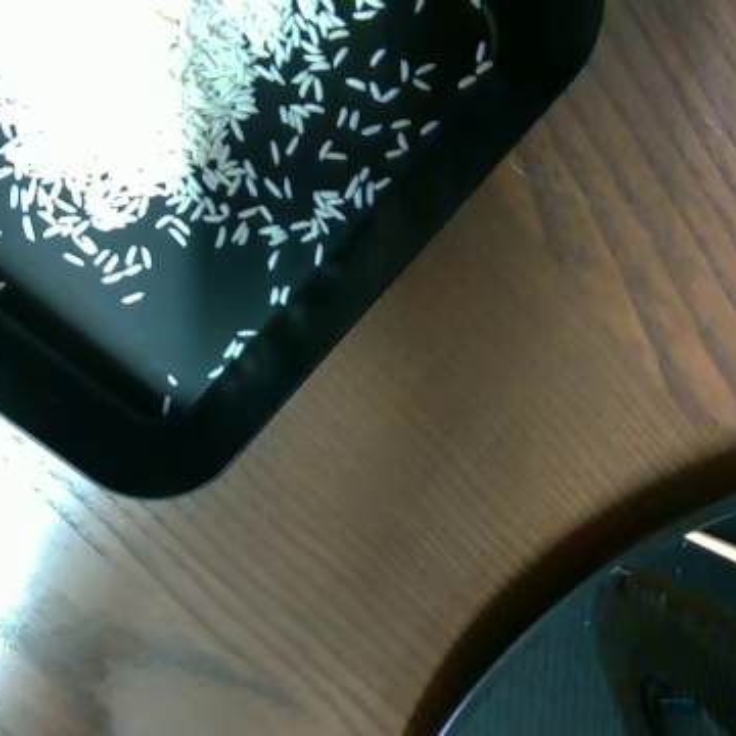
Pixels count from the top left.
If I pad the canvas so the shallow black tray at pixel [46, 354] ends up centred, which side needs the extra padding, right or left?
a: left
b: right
a
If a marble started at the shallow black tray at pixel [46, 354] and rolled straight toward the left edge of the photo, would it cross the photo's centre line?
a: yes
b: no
b
